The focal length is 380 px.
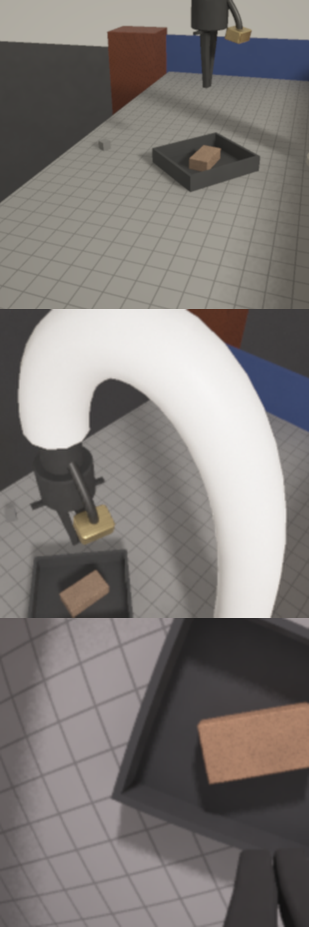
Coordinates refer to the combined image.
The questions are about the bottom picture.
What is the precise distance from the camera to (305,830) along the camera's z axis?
29.8cm

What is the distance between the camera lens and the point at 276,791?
0.964 ft

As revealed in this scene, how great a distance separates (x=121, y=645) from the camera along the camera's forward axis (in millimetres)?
293

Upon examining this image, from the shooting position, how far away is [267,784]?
0.964ft

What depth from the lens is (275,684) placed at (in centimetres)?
27.1

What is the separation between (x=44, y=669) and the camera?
314mm

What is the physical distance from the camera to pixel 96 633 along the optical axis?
29.5 centimetres

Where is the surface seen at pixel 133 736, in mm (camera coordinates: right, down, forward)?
(-15, -26, 271)

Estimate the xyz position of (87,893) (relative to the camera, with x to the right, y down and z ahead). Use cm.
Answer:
(-7.2, 12.2, 36.9)

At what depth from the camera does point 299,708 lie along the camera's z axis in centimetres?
24.6
